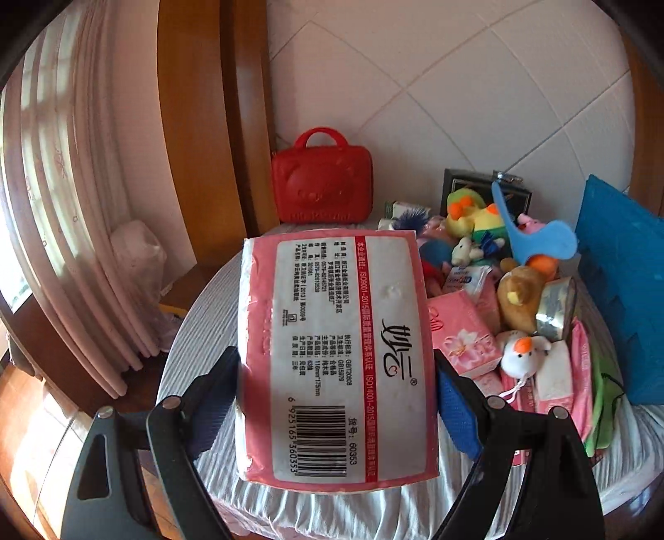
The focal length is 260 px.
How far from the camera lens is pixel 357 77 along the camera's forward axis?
60.6 cm

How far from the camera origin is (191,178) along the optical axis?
29.88 inches

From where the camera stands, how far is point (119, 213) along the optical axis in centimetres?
97.7

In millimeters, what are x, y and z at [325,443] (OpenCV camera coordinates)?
(-2, 60, 81)

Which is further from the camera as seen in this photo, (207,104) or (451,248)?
(207,104)

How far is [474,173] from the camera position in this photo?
0.663 m

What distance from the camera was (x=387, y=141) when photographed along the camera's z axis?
0.717 m

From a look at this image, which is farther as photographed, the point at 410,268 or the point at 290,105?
the point at 290,105

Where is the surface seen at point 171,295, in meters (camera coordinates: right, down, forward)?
(-0.620, 0.057, 0.848)

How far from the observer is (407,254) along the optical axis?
0.107m

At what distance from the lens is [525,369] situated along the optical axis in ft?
0.739

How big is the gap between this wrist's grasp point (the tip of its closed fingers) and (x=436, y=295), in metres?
0.327

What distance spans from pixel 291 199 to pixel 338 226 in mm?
163

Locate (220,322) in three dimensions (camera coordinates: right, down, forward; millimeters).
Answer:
(-215, 80, 459)

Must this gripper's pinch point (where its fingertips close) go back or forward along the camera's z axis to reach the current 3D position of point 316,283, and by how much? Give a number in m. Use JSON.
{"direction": "back", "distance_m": 0.027}

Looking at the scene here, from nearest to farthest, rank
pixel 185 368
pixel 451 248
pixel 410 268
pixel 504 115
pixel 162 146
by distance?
pixel 410 268 < pixel 185 368 < pixel 451 248 < pixel 504 115 < pixel 162 146

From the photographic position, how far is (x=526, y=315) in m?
0.282

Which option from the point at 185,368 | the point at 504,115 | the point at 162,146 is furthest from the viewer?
the point at 162,146

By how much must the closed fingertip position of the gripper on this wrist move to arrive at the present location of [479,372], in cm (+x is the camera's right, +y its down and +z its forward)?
(18.3, 7.8, 13.3)

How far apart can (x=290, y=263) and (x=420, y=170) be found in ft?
2.600

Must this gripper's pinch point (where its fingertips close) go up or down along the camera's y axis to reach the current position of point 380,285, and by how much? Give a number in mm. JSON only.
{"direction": "up", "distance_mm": 33}

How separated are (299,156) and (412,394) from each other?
0.699 metres

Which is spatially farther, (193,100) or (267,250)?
(193,100)

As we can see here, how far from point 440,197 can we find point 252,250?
82.9 cm

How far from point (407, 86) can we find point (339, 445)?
2.835ft

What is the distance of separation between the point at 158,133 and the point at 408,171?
1.045 meters

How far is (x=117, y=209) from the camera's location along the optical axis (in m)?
0.961
